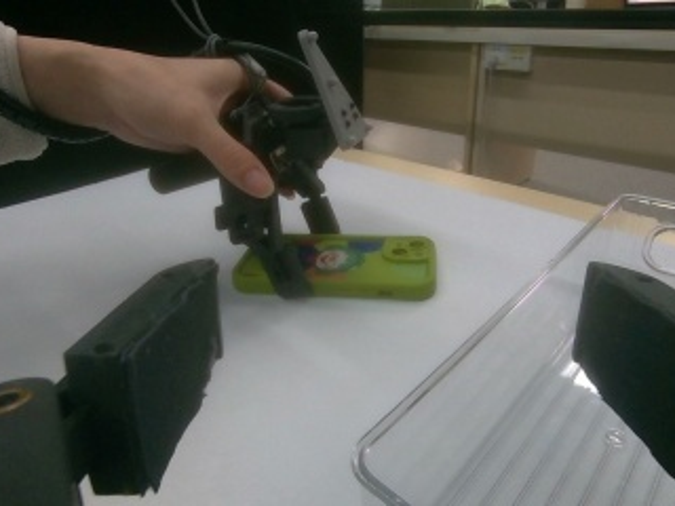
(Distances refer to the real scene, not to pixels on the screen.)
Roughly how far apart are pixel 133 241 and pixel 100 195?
0.145m

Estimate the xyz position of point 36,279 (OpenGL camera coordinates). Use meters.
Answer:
(-0.243, -0.021, -0.378)

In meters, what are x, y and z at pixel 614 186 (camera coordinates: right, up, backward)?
(1.201, 0.288, -1.926)

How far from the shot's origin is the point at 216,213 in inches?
11.97

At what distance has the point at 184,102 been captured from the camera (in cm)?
27.2

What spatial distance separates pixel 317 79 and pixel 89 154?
82.3 centimetres

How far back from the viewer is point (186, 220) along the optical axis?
0.464m

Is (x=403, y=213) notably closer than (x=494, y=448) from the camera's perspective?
No

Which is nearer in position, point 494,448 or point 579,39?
point 494,448

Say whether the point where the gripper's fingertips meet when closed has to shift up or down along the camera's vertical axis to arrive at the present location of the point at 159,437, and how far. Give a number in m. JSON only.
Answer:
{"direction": "down", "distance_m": 0.021}

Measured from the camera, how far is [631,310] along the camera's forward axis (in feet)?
0.267

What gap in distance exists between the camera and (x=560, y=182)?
82.99 inches

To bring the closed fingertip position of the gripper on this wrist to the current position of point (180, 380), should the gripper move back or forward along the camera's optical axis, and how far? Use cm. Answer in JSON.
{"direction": "back", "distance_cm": 3.5}

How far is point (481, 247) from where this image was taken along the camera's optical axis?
1.250 feet

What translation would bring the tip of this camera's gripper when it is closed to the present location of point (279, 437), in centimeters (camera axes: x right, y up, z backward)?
(-4.2, -8.5, -11.8)

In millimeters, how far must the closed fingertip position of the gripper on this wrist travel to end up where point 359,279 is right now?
214

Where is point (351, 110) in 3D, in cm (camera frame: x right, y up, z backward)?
(0.9, 9.3, -30.0)

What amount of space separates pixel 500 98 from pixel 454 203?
1.404 meters

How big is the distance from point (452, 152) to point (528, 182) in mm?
415

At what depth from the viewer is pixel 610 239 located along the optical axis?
291 millimetres

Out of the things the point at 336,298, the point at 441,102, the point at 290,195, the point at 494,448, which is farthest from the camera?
the point at 441,102

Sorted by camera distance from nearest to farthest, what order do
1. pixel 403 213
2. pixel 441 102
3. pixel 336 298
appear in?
pixel 336 298 < pixel 403 213 < pixel 441 102

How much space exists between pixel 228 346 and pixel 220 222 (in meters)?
0.080

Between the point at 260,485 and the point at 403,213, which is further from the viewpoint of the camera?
the point at 403,213

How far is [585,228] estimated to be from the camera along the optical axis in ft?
0.772

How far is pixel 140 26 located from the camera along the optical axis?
1.060 m

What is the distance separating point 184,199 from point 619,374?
0.486 meters
